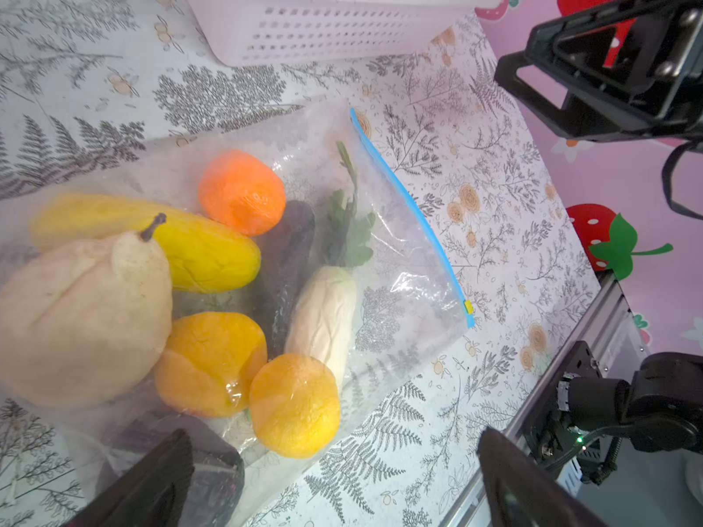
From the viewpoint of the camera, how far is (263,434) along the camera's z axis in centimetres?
15.1

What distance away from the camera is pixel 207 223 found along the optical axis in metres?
0.184

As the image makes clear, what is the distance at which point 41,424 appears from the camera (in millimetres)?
156

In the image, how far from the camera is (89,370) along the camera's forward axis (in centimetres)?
12.3

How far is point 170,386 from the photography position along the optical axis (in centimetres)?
15.2

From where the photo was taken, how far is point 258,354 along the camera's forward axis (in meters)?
0.176

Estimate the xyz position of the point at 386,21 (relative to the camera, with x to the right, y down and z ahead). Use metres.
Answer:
(0.033, -0.217, 0.296)

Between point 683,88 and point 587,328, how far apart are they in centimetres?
41.6

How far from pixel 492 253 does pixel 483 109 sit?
23.2 centimetres

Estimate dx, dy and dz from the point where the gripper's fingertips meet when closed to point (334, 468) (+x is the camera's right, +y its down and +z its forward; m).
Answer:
(-0.009, 0.103, 0.143)

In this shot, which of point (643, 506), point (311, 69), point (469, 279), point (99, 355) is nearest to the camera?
point (99, 355)

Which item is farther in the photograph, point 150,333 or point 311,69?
point 311,69

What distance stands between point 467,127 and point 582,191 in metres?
0.299

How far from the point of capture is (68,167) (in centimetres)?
19.3

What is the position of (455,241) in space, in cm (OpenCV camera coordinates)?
(13.0, -2.4, 37.8)

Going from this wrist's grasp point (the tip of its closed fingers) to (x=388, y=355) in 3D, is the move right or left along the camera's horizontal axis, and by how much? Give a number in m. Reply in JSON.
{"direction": "right", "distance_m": 0.040}

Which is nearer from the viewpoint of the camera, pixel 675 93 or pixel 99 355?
pixel 99 355

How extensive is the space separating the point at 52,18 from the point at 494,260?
19.07 inches

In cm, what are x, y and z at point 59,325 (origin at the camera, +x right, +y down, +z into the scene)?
(-12.3, 2.4, 11.7)

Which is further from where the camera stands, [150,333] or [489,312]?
[489,312]

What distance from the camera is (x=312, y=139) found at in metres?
0.302

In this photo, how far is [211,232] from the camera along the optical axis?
0.602 ft

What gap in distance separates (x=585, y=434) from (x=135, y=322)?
19.81 inches

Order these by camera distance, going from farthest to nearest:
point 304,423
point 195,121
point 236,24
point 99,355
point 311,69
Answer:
point 311,69, point 195,121, point 236,24, point 304,423, point 99,355

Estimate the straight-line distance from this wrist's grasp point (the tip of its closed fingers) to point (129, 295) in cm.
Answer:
11.4

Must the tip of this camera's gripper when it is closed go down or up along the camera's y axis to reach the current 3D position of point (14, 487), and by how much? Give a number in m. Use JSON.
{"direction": "down", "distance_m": 0.058}

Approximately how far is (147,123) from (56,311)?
0.165m
